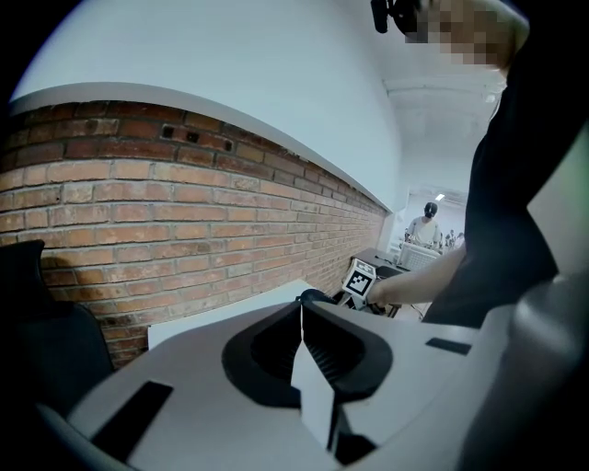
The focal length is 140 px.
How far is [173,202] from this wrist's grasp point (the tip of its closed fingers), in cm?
45.5

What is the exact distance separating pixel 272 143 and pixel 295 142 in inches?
5.08

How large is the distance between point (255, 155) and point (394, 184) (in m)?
2.453

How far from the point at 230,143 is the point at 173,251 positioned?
404 mm

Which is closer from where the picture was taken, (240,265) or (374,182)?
(240,265)

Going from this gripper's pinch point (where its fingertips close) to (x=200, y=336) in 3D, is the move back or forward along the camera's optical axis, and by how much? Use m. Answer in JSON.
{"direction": "back", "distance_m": 0.055}

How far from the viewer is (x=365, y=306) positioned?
329mm

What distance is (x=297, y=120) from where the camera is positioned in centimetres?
39.5

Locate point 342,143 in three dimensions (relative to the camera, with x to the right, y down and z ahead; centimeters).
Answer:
(24.3, -46.4, 61.7)

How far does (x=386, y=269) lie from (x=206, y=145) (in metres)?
1.537

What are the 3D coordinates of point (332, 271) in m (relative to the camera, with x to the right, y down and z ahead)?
(0.351, 0.351, 1.257)

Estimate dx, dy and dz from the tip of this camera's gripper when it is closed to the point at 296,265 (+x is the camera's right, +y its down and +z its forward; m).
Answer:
(0.001, 0.134, 0.720)

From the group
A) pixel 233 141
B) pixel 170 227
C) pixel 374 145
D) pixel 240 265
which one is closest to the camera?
pixel 170 227

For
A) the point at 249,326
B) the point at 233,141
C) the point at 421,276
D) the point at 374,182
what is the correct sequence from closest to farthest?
the point at 249,326 < the point at 421,276 < the point at 233,141 < the point at 374,182

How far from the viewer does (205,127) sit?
0.324 meters

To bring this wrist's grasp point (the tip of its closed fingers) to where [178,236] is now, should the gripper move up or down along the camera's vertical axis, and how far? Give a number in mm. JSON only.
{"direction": "up", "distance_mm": 46}

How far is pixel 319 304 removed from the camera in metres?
0.101

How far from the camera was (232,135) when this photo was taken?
1.287 feet

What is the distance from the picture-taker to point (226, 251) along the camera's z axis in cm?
49.6

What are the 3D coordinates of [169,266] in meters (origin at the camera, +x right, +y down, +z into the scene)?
(-0.406, 0.103, 0.355)

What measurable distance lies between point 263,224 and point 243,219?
0.099 metres

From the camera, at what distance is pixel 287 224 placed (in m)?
0.689

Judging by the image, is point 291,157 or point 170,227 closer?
point 170,227

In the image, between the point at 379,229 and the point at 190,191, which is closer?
the point at 190,191

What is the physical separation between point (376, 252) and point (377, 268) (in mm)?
643

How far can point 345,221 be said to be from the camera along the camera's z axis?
3.860ft

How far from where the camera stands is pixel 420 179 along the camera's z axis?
215.6cm
